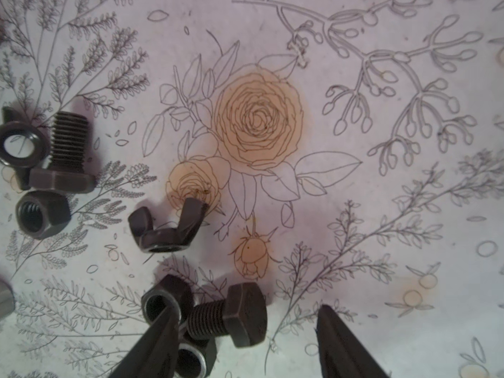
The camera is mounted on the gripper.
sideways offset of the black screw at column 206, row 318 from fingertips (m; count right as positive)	-0.016
